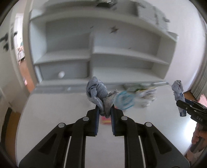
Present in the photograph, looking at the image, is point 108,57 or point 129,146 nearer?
point 129,146

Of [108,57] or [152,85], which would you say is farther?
[108,57]

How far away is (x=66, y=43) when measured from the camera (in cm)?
33.8

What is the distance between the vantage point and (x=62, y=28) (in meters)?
0.28

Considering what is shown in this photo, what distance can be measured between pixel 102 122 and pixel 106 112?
0.390ft

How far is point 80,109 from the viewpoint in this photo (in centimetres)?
22.3

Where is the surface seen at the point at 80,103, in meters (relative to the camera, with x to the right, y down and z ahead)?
(-0.072, 0.061, 0.240)

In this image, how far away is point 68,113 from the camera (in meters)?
0.20

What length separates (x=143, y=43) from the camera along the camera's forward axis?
0.42m

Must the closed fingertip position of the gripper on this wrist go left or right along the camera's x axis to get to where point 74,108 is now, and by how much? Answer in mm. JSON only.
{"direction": "left", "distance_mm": 87}

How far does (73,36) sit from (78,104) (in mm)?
321

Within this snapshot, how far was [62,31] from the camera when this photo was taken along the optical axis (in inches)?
11.65

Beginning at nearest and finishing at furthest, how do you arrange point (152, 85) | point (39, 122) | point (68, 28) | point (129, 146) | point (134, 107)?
point (129, 146) → point (39, 122) → point (134, 107) → point (68, 28) → point (152, 85)

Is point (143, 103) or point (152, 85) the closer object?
point (143, 103)

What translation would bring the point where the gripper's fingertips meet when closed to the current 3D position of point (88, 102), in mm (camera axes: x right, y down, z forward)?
(-47, 24, 117)

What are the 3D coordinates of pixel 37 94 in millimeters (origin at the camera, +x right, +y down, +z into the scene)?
(-258, 43, 232)

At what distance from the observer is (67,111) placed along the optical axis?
209 millimetres

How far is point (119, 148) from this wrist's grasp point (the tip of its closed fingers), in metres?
0.12

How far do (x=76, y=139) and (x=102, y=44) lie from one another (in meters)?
0.42

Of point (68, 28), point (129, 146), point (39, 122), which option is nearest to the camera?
point (129, 146)

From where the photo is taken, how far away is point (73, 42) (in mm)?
345

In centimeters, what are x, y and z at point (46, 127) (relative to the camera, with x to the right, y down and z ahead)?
(-15.6, 11.8, 15.2)

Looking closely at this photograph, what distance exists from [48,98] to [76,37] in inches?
12.18

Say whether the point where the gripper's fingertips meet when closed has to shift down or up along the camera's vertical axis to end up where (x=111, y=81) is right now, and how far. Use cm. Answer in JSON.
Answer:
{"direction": "up", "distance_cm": 4.8}

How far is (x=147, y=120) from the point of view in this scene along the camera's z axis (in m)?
0.20

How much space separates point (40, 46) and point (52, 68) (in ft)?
0.46

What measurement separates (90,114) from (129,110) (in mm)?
184
